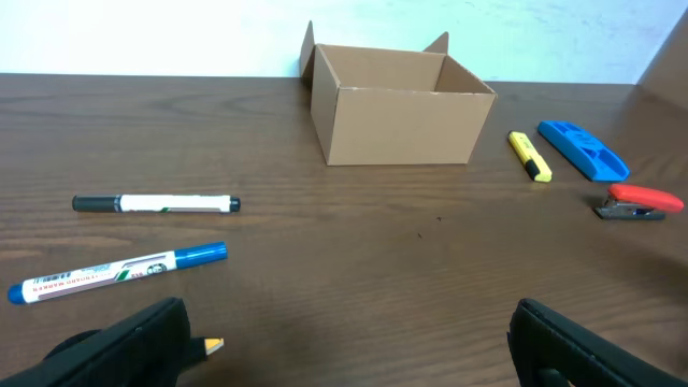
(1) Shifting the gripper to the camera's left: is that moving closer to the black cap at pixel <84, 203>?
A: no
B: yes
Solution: B
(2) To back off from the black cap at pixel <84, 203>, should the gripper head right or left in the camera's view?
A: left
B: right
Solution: B
